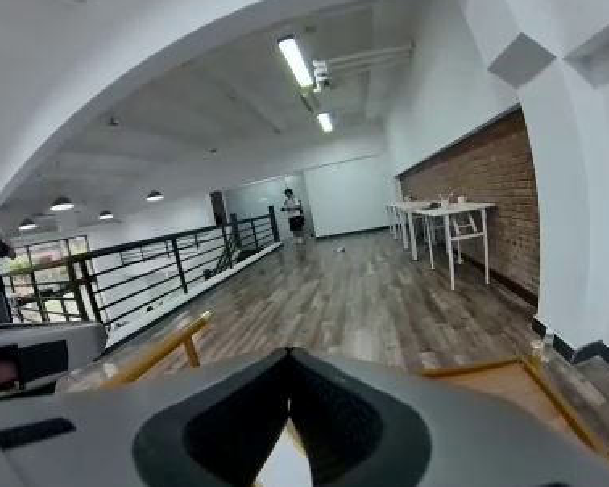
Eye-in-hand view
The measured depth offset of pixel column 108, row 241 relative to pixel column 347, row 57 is 6.3 feet.
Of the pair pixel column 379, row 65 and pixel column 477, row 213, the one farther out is pixel column 379, row 65.
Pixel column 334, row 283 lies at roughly 9.9 feet from the camera.
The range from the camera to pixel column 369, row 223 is 17.2 feet.
